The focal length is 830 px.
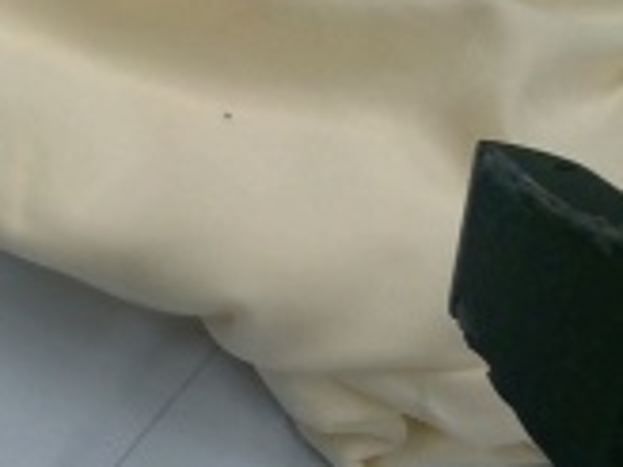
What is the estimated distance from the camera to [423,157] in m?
0.192

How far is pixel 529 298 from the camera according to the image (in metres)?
0.101

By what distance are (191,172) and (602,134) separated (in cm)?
9.7

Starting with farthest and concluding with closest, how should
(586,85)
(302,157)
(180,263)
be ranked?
(586,85) > (302,157) > (180,263)

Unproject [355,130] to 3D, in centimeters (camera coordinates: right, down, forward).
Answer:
(0.9, -2.3, 19.0)

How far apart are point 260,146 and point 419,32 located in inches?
1.67

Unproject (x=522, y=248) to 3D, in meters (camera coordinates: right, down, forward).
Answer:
(0.024, 0.002, 0.103)

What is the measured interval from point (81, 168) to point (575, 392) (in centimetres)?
10.6

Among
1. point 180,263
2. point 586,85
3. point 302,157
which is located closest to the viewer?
point 180,263

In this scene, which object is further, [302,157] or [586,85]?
[586,85]

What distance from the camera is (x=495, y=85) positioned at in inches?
7.51

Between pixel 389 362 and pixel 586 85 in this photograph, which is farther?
pixel 586 85

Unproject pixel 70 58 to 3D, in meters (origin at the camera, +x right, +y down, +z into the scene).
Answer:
(-0.054, -0.039, 0.179)

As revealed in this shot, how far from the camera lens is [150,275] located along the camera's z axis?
0.526ft

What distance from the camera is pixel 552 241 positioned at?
0.097m

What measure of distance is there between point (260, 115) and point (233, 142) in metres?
0.011

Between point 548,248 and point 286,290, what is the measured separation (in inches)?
2.89

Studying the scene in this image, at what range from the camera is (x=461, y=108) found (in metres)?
0.193

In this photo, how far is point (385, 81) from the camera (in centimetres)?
19.1

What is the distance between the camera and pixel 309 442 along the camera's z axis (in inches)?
7.29

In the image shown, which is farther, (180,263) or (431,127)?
(431,127)

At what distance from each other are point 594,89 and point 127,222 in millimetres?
115

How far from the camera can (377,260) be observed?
17.2 centimetres
